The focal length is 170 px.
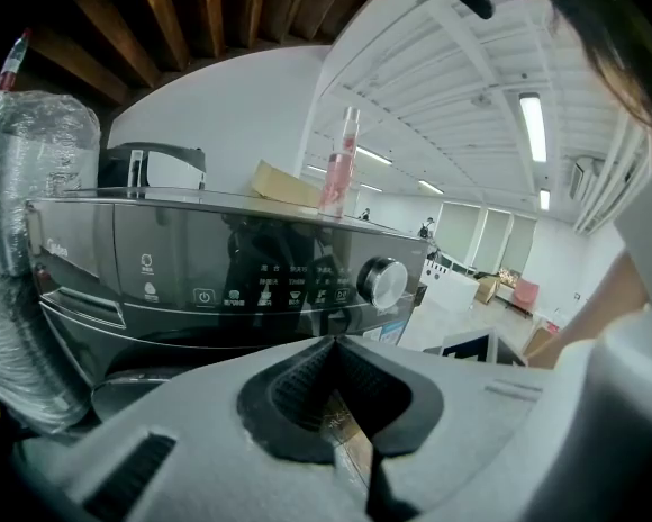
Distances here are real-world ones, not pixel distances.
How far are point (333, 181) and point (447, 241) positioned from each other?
6.08m

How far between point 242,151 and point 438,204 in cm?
594.9

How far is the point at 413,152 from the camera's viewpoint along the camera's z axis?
9.954ft

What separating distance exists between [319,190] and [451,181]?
476.8 centimetres

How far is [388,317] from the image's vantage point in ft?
0.80

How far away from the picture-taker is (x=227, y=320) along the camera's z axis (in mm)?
145

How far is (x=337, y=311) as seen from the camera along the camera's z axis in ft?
0.64

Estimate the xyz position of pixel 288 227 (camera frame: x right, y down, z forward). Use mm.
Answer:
(-33, -29, 145)

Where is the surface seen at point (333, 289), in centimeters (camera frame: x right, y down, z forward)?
(0.8, 3.1, 18.3)

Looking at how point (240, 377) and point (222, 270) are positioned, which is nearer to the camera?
point (240, 377)

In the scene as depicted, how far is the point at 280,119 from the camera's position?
1.19m

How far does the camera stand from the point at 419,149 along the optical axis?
2800 millimetres

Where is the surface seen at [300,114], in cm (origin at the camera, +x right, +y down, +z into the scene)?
(-24.6, -133.8, 124.5)

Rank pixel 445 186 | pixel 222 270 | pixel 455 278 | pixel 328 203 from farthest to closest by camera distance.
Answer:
pixel 445 186 → pixel 455 278 → pixel 328 203 → pixel 222 270

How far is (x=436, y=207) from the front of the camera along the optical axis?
4949 millimetres

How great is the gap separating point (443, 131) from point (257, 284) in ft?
11.12

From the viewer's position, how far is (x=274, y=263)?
14.9cm

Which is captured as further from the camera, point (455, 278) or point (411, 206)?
point (411, 206)

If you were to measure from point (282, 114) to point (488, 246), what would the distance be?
5954 mm

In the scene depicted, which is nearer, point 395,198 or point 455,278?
point 455,278

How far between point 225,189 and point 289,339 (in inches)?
58.80

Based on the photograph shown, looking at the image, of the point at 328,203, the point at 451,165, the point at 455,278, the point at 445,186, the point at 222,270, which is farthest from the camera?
the point at 445,186

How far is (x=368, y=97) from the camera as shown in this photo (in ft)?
5.89
